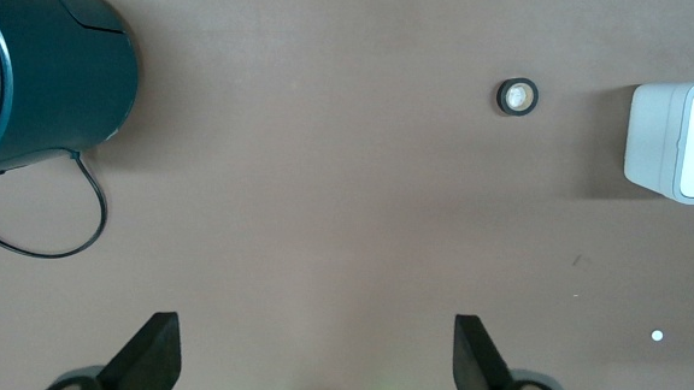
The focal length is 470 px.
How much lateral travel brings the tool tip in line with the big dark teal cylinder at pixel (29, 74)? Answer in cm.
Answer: left by 28.7cm
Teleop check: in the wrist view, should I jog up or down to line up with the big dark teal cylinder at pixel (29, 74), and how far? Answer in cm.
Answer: up by 12.7cm
